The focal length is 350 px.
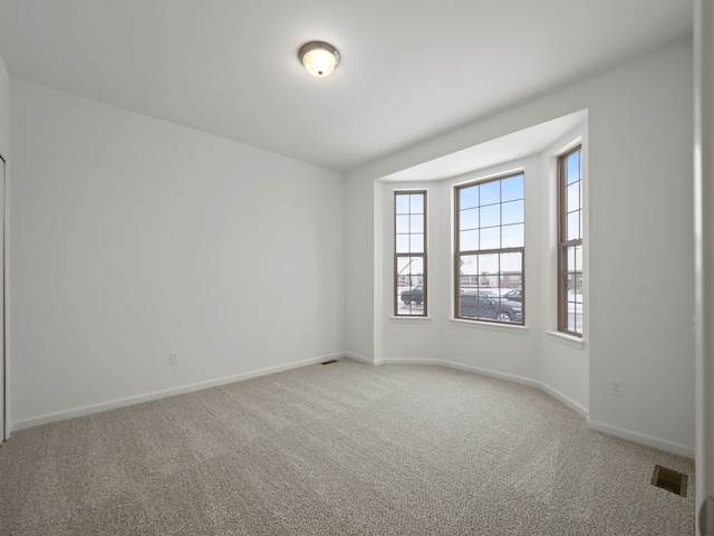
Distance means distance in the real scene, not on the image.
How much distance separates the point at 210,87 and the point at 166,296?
83.5 inches

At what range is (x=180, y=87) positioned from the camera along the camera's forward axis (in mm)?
3053

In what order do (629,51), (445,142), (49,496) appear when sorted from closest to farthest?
(49,496)
(629,51)
(445,142)

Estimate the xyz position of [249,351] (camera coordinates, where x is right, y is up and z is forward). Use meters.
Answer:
(-1.34, -1.03, 4.30)

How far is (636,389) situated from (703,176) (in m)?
3.17

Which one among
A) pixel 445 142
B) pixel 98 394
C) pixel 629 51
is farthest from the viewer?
pixel 445 142

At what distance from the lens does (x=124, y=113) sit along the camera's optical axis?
3412 mm

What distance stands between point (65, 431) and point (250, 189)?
117 inches

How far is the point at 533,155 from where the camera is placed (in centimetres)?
397

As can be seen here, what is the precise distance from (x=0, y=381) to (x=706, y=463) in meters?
3.94

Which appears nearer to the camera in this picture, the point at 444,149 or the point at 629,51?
the point at 629,51

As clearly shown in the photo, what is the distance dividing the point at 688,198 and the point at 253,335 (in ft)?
14.1

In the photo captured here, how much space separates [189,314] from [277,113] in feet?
7.71

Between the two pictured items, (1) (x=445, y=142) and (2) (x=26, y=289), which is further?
(1) (x=445, y=142)

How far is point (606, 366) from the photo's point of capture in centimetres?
279

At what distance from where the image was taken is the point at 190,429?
289 cm

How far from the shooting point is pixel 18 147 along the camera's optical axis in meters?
2.90

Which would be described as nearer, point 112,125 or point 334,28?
point 334,28

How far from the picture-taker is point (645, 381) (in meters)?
2.61

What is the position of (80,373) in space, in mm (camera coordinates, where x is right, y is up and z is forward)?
(-2519, -962, 3160)

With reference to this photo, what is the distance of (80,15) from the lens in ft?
7.37

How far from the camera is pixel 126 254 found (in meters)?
3.43

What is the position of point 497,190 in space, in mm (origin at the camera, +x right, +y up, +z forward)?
(1801, 997, 4457)
